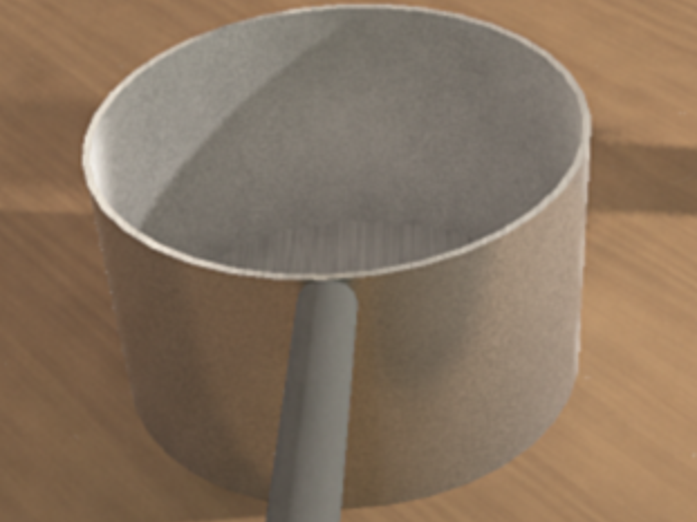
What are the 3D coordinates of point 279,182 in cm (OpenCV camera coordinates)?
(-3.2, -3.6, 87.5)

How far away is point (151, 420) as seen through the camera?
775 mm

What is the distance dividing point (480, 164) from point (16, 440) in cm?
23.9

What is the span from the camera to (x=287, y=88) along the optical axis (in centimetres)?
85.0

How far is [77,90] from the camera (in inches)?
40.02

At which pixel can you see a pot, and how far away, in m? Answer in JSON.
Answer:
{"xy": [344, 191], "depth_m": 0.884}

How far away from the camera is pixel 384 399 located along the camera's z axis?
0.71 metres

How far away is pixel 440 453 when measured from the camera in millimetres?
733

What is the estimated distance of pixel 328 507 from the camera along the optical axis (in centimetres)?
54.5

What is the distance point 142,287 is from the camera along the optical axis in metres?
0.72

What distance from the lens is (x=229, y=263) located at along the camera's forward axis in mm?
874

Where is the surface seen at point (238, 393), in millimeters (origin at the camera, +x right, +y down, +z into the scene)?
(-42, 50, 716)
